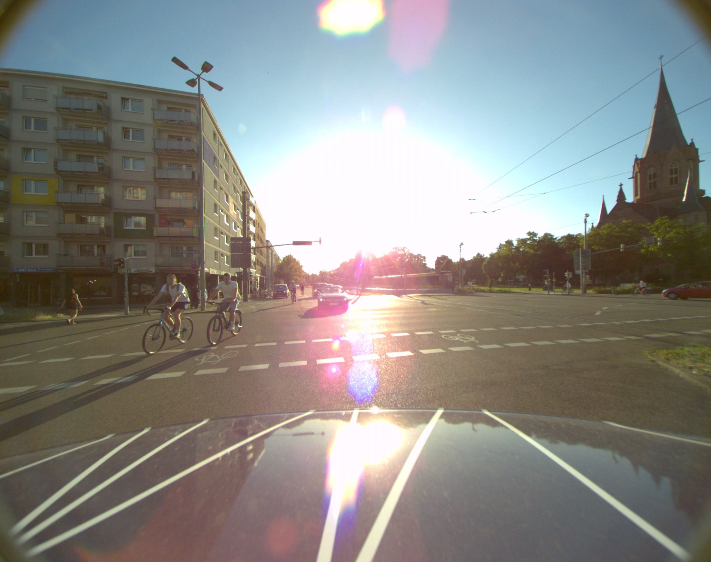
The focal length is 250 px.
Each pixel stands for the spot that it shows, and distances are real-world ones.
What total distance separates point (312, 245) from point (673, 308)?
26631 mm

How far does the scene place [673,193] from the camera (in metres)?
73.0

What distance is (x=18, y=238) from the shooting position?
22.0 m

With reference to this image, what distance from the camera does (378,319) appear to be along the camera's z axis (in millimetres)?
10486

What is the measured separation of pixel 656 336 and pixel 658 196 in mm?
110076

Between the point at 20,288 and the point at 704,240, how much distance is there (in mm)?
95482

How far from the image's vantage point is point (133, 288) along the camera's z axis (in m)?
26.4

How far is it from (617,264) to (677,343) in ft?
229

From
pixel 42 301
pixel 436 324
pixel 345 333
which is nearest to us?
pixel 345 333

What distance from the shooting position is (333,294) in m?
15.1

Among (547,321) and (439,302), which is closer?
(547,321)

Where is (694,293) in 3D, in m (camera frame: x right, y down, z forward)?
(26.21, 0.77, 19.36)

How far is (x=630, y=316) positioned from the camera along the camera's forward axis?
10.2m

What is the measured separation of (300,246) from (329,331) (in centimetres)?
2049

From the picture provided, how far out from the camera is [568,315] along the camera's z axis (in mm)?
10980

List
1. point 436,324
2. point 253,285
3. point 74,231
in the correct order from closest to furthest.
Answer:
point 436,324 → point 74,231 → point 253,285

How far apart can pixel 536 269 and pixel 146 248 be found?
88943 mm

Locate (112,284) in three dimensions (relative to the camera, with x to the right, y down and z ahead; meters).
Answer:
(-25.30, 0.14, 25.90)

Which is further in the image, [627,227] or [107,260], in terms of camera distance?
[627,227]

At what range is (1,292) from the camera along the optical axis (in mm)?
26801

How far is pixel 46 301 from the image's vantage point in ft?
80.6

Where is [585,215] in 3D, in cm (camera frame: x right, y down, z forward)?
(3670, -1101, 4010)

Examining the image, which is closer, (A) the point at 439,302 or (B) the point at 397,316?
(B) the point at 397,316
